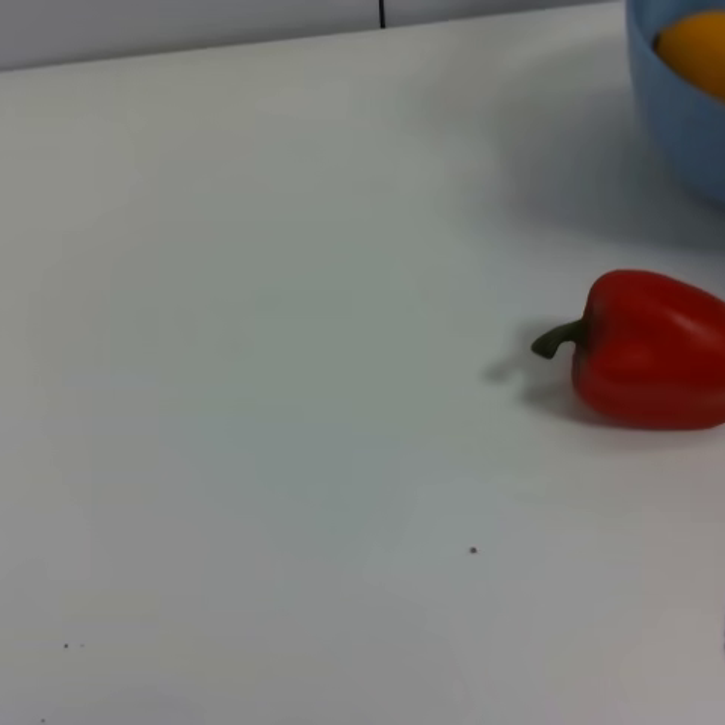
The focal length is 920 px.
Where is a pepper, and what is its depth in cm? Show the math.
Position in the image: (665, 355)
Edges: (600, 413), (715, 298)
Size in pixels = √((715 - 600)² + (413 - 298)²) = 163 px
True size ≈ 7.5 cm
Depth = focal length · true size / size in pixels = 920 · 7.5 / 163 = 42.3 cm
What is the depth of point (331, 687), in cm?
38.0
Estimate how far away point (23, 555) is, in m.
0.427
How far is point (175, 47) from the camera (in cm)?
70.7
